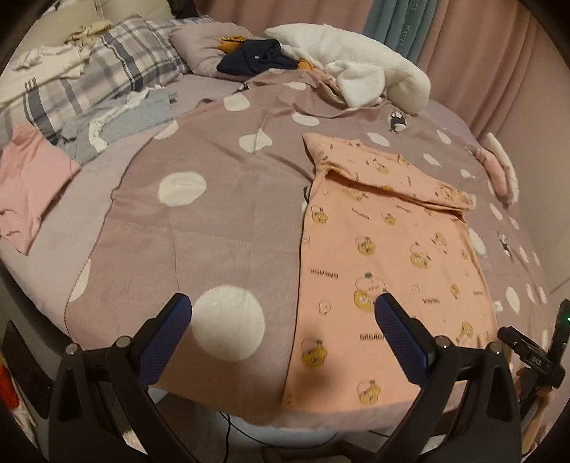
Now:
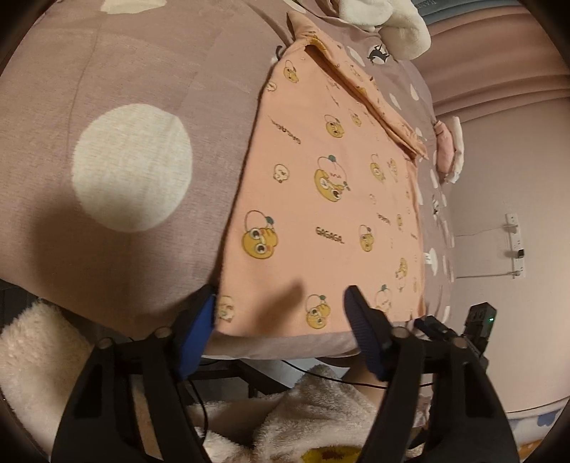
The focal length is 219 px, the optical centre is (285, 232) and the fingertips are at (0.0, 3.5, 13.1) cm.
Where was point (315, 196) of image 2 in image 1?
[356, 313]
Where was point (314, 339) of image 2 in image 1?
[372, 412]
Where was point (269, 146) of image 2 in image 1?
[312, 291]
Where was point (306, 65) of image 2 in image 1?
[330, 198]
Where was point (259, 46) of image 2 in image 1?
[288, 200]
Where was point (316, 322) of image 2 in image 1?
[368, 400]
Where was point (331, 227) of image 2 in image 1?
[374, 330]
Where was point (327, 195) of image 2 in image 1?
[367, 308]
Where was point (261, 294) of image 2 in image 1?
[319, 388]
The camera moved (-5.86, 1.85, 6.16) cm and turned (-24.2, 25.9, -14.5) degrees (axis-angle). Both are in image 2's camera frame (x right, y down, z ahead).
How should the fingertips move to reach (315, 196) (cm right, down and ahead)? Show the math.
Match in image 1: (356, 313)
Lens distortion: small
Without the rotation = (356, 313) rotated by (24.2, -25.9, 14.5) degrees = (244, 217)
Parallax in x = 244 - 315 = -71 px
Pixels from centre = 244 - 285 = -41 px
Depth = (focal length · move right - pixels from centre · move ahead) / parallax = (219 · (-5.86) - (-41) · 6.16) / (-71) = (-1283.34 - (-252.56)) / (-71) = -1030.78 / (-71) = 14.5 cm
Right of the camera = (x - centre x) · depth / focal length = (315 - 285) · 14.5 / 219 = 2.0 cm
Down from the camera = (y - centre y) · depth / focal length = (196 - 232) · 14.5 / 219 = -2.4 cm
Offset = (right, down, depth) - fingertips = (2.0, -2.4, 14.5) - (0.0, 3.5, 13.1) = (2.0, -5.9, 1.4) cm
Between the fingers? no
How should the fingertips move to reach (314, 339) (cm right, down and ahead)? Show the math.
Match in image 1: (372, 412)
Lens distortion: too large to triangulate
Estimated depth ≈ 14.9 cm
Right of the camera ≈ 2.2 cm
Down from the camera ≈ 8.0 cm
Offset = (right, down, depth) - fingertips = (2.2, 8.0, 14.9) - (0.0, 3.5, 13.1) = (2.2, 4.5, 1.8) cm
Between the fingers? no
